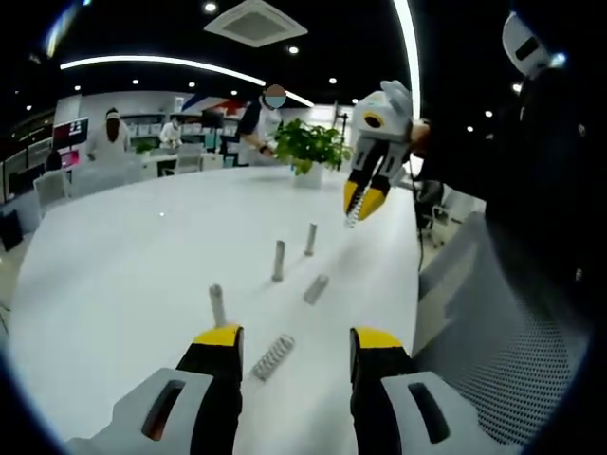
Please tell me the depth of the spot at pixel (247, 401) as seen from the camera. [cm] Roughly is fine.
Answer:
That's 12 cm.
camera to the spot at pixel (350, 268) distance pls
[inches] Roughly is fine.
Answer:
13 in.
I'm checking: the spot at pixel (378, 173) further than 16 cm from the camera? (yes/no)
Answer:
Yes
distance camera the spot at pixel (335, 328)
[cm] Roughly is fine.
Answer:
Maybe 21 cm.
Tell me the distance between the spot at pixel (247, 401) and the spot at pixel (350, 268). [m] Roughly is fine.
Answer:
About 0.26 m, straight-line.
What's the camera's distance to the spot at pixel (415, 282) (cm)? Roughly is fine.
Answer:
Depth: 32 cm.
